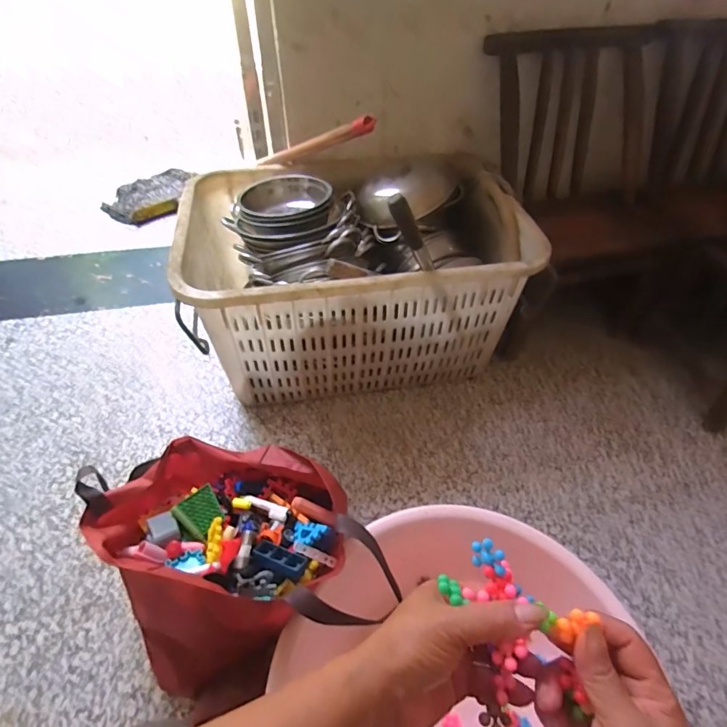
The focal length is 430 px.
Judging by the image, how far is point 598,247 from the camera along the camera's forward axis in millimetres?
1007

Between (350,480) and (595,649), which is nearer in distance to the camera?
(595,649)

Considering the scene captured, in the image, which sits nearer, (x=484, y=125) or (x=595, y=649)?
(x=595, y=649)

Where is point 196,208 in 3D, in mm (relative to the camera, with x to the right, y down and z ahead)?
(-364, -338, 946)

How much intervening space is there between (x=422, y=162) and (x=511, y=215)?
0.254m

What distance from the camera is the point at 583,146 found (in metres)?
1.100

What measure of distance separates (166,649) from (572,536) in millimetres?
723

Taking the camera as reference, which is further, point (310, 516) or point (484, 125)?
point (484, 125)

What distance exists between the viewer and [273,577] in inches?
22.08

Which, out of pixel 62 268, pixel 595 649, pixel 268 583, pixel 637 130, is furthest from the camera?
pixel 62 268

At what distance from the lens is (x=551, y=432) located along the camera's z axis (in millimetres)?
1000

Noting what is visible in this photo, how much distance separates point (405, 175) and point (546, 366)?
1.946 feet

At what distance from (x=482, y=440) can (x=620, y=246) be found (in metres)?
0.571

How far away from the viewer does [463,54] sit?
0.996m

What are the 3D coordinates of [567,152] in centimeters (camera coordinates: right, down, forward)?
(51.4, -53.2, 108.9)

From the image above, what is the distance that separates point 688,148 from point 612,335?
524mm

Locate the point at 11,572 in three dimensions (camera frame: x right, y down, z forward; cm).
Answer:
(-63.8, 37.9, 78.4)

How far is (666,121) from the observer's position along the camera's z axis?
111.8 centimetres

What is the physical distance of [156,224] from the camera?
5.376ft

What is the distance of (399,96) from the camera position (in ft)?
3.347

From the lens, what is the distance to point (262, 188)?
38.36 inches

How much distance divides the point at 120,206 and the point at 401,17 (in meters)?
1.296

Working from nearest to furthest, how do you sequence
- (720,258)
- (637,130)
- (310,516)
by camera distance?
(310,516), (720,258), (637,130)
